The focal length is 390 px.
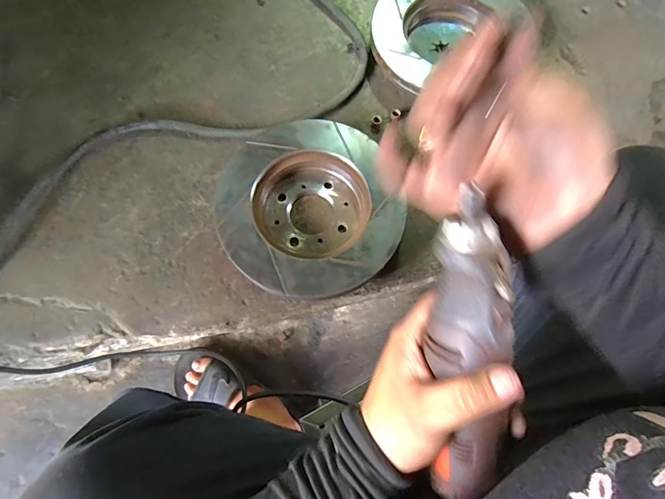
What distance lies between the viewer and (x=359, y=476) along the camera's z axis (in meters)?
0.227

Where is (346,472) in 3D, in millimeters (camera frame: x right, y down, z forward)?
(8, 130, 228)

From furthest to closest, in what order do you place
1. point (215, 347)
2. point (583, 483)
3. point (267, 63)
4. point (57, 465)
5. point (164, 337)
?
1. point (215, 347)
2. point (267, 63)
3. point (164, 337)
4. point (57, 465)
5. point (583, 483)

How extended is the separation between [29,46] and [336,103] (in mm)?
508

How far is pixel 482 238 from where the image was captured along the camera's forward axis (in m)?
0.192

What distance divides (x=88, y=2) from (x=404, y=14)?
1.735 feet

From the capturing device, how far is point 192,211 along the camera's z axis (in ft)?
1.859

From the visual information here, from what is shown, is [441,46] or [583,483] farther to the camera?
[441,46]

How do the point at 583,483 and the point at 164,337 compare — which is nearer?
the point at 583,483

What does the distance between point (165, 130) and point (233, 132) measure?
0.334ft

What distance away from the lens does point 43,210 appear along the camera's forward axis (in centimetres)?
55.7

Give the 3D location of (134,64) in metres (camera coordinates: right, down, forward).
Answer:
(-0.322, -0.301, 0.635)

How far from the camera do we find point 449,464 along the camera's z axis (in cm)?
24.5

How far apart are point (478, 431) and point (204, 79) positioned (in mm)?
628

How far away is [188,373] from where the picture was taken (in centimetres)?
68.8

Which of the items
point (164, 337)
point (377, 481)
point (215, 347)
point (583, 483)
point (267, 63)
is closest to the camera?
point (583, 483)

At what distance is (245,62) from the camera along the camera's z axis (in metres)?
0.646

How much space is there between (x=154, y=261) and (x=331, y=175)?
0.911ft

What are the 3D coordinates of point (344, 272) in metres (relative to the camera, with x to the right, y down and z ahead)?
(0.015, 0.029, 0.497)

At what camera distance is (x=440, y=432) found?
20.5 centimetres

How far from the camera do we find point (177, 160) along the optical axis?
1.928 feet

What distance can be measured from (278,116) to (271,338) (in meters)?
0.397

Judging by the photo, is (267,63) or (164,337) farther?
(267,63)
